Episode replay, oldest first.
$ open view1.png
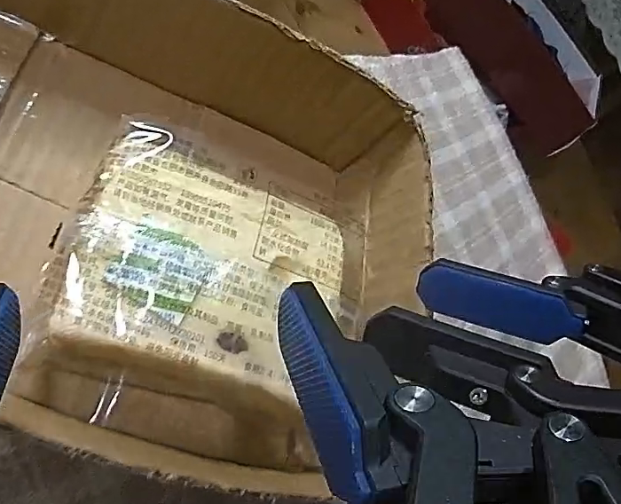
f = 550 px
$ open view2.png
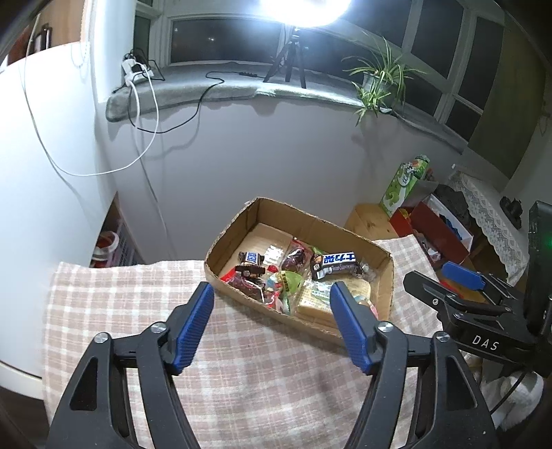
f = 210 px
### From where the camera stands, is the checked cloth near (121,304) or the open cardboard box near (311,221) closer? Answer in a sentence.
Out of the checked cloth near (121,304) and the open cardboard box near (311,221), closest to the camera is the checked cloth.

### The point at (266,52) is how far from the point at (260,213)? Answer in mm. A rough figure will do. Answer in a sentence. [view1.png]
The point at (260,213) and the point at (266,52) are 75 mm apart.

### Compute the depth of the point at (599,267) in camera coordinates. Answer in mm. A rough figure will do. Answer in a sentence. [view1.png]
The range from the camera to the point at (599,267) is 183 mm.

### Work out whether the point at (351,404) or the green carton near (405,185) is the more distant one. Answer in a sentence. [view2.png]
Of the point at (351,404) and the green carton near (405,185), the one sitting further away is the green carton near (405,185).

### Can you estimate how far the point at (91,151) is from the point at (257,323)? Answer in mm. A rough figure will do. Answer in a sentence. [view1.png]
The estimated distance from the point at (91,151) to the point at (257,323) is 102 mm.

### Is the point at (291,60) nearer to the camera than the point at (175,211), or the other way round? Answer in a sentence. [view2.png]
The point at (175,211) and the point at (291,60) differ in depth, and the closer of them is the point at (291,60).

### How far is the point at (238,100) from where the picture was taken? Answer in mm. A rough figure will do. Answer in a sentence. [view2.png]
The estimated depth of the point at (238,100) from the camera is 491 mm.

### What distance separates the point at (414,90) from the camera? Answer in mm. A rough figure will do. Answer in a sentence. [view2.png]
Relative to the camera, the point at (414,90) sits at a depth of 1183 mm.

